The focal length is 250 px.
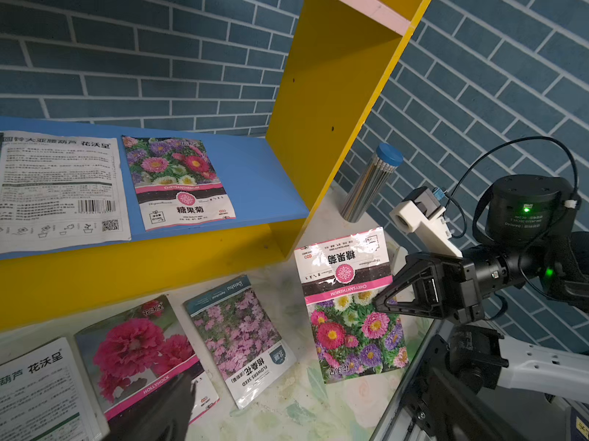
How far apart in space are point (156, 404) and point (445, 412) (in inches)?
3.57

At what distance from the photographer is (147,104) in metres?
0.575

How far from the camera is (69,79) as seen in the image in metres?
0.468

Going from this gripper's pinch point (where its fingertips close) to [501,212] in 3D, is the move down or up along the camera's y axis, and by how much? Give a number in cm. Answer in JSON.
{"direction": "up", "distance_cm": 6.4}

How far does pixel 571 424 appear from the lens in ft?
1.622

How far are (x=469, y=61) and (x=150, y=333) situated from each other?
781mm

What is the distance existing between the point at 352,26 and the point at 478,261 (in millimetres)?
311

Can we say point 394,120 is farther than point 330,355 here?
Yes

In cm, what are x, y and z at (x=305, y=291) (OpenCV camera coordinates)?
(1.4, 8.2, 29.7)

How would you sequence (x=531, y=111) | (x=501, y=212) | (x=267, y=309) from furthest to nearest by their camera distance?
1. (x=531, y=111)
2. (x=267, y=309)
3. (x=501, y=212)

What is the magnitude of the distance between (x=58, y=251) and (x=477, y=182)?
0.769m

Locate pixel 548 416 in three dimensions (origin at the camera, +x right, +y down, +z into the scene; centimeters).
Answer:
(57.9, 41.7, 49.9)

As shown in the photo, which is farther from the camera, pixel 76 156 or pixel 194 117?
pixel 194 117

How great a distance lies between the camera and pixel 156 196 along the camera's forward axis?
0.340m

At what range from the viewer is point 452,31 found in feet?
1.803

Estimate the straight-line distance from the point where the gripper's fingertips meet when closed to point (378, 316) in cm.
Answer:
23.3

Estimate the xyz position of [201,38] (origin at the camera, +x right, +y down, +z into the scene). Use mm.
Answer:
(-193, -357, 558)

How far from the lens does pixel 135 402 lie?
0.308 metres

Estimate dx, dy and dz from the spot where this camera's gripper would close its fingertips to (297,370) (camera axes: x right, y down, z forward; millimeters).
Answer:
(1, 177, 305)

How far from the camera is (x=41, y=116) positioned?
1.559 feet

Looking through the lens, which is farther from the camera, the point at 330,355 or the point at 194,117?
the point at 194,117

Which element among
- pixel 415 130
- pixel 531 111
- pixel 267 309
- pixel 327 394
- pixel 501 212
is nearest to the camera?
pixel 501 212

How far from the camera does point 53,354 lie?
313mm

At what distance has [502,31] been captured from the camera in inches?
19.43

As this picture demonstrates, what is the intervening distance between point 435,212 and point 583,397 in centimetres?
33.4

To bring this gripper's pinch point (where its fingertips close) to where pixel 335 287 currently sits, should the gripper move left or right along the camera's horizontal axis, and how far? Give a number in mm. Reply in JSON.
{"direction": "right", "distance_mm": 44}

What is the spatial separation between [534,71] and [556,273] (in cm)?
43.5
